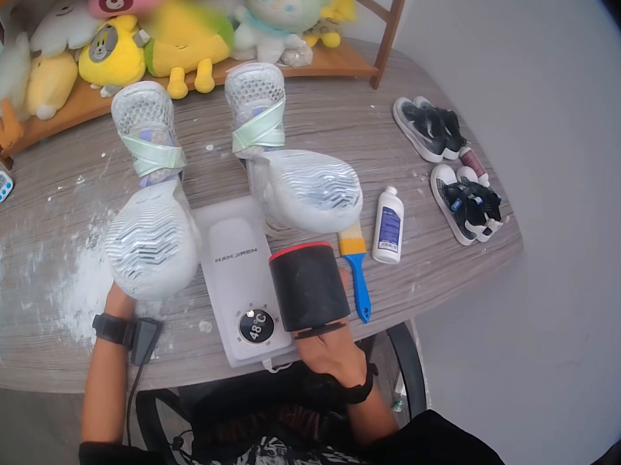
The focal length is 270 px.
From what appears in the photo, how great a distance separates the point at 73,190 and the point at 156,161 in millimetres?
307

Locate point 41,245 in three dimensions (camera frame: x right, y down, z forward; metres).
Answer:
(-0.498, 0.023, 0.318)

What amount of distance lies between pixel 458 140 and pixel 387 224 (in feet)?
1.116

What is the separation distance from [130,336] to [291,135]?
460 millimetres

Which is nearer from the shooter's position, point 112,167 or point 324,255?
point 324,255

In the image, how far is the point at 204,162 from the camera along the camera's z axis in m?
0.450

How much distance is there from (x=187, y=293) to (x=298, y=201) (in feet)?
0.902

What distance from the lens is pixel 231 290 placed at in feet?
1.022

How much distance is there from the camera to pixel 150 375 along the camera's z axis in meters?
0.303

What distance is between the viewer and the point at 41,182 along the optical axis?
14.09 inches

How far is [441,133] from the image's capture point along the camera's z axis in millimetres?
555

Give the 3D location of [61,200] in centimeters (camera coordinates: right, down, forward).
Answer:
(-47.8, -6.8, 35.8)

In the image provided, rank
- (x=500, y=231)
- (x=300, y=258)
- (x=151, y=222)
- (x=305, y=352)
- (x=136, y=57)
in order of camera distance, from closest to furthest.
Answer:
(x=151, y=222)
(x=300, y=258)
(x=305, y=352)
(x=136, y=57)
(x=500, y=231)

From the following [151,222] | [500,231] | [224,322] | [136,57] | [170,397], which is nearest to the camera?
[151,222]

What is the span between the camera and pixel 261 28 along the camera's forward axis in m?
0.422

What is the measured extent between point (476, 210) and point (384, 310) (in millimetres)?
277

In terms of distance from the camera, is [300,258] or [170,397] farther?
[170,397]

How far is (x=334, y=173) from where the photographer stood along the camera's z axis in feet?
0.680

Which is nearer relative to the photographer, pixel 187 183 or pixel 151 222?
pixel 151 222

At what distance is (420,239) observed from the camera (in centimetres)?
49.2

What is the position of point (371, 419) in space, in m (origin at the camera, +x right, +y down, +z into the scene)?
(0.108, 0.282, 0.336)

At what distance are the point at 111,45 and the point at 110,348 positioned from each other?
22.85 inches

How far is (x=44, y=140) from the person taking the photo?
15.14 inches
